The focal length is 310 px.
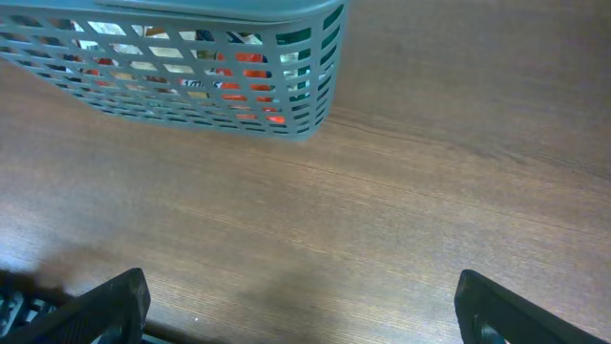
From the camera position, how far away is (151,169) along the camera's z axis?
45.4 cm

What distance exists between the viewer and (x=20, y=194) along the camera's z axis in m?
0.457

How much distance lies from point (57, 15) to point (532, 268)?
0.521 metres

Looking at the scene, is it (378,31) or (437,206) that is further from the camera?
(378,31)

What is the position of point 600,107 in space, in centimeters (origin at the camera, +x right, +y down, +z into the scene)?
(41.5, -8.8, 42.8)

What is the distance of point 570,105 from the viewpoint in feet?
1.420

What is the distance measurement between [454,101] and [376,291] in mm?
290

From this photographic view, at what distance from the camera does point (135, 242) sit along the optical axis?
0.419m

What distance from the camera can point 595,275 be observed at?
36.0 cm

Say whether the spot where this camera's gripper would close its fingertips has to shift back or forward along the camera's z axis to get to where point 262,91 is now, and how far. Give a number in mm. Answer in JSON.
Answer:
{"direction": "forward", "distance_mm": 199}

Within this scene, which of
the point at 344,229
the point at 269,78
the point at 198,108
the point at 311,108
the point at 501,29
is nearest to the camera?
the point at 269,78

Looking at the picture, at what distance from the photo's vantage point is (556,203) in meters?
0.391

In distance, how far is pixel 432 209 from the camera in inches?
15.77

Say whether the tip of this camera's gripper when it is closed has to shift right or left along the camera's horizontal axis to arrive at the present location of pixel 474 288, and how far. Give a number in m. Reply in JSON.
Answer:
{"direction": "right", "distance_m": 0.048}

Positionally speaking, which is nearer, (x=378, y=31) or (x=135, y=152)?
(x=135, y=152)

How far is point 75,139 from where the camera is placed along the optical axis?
482 mm

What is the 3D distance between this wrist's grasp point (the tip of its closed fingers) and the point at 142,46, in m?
0.241

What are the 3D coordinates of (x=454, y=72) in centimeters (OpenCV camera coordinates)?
(23.0, -14.9, 46.6)

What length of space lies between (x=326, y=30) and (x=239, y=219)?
0.278 m

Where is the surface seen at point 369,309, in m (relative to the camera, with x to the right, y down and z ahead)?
(0.080, 0.165, 0.368)

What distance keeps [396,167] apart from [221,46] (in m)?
0.285

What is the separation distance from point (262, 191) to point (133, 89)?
197 millimetres

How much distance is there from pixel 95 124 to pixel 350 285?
1.493 feet

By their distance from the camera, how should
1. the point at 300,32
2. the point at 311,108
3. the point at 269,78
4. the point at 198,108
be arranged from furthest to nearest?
the point at 198,108 → the point at 311,108 → the point at 269,78 → the point at 300,32

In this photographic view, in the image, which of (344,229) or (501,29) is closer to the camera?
(344,229)

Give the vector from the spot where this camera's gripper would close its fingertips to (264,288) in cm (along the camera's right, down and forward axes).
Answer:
(-4.7, 11.1, 29.1)

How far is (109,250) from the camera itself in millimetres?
418
